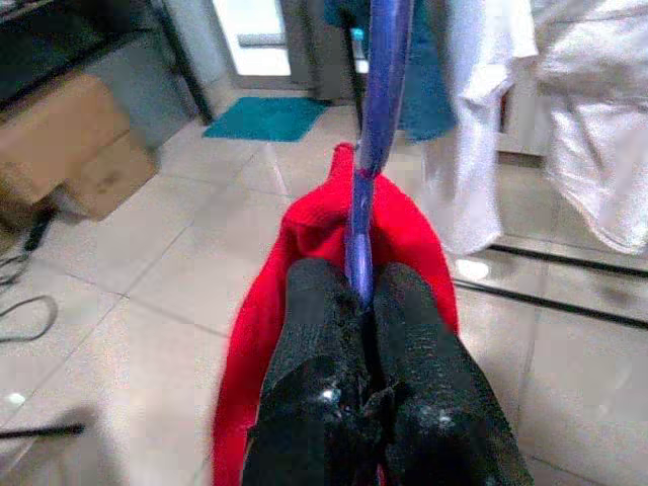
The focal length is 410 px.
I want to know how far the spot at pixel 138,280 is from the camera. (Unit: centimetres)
About 123.7 cm
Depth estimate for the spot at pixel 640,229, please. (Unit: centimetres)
About 56.1 cm
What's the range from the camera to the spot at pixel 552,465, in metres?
About 0.712 m
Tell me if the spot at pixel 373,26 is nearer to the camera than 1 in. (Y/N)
N
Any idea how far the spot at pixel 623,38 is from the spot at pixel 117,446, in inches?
About 45.2 in
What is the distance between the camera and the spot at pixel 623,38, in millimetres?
About 490 mm
